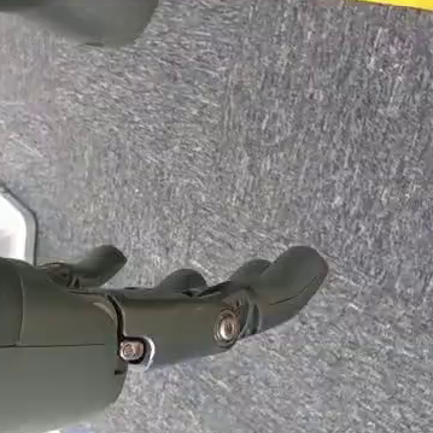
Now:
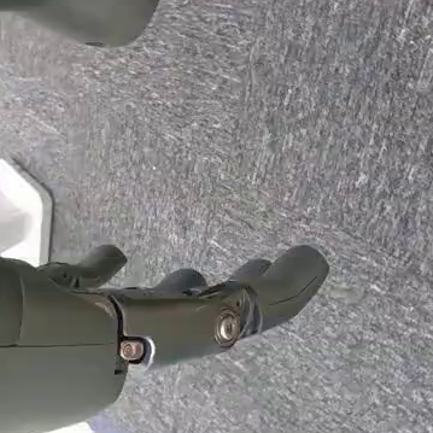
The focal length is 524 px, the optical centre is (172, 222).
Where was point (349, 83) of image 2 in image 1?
[323, 109]
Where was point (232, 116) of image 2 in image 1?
[212, 140]
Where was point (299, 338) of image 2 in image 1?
[280, 356]
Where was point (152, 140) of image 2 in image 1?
[134, 163]
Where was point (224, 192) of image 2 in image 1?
[205, 214]
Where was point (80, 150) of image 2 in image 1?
[63, 172]
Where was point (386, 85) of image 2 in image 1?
[358, 110]
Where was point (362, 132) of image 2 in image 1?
[336, 155]
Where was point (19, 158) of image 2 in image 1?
[3, 180]
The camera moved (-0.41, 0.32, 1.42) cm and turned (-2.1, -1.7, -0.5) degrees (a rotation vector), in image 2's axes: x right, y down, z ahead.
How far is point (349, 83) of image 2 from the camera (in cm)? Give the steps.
In image 1: (323, 109)
Lens distortion: small
Without the rotation = (323, 109) rotated by (2.1, 1.7, 0.5) degrees = (342, 89)
Parallax in x = 342 - 349 = -7 px, too small to triangulate
Estimated depth ≈ 65.2 cm
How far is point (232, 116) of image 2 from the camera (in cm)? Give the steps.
In image 1: (212, 140)
Lens distortion: small
Without the rotation = (212, 140) rotated by (2.1, 1.7, 0.5) degrees = (229, 120)
Parallax in y = 120 - 116 = 4 px, too small to triangulate
Estimated depth ≈ 81.2 cm
